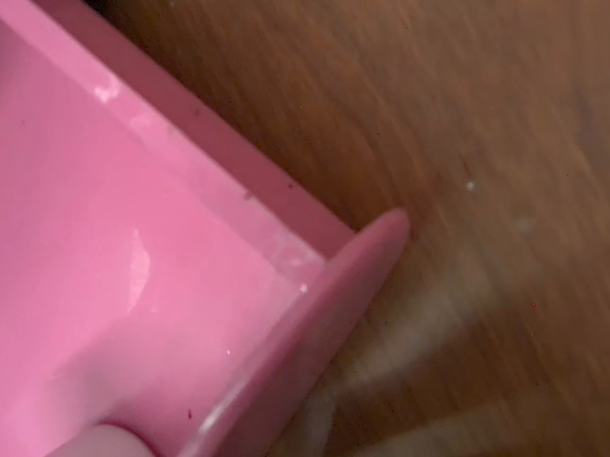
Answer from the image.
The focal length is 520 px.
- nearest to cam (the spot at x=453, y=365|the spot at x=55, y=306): The spot at x=453, y=365.
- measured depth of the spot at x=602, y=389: 7.3 cm.
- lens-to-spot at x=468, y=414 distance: 8.5 cm.
